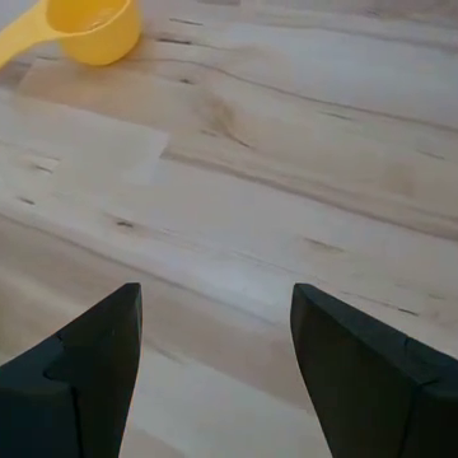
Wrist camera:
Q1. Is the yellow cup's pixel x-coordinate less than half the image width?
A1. Yes

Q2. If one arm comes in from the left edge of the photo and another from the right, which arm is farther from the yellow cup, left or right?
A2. Right

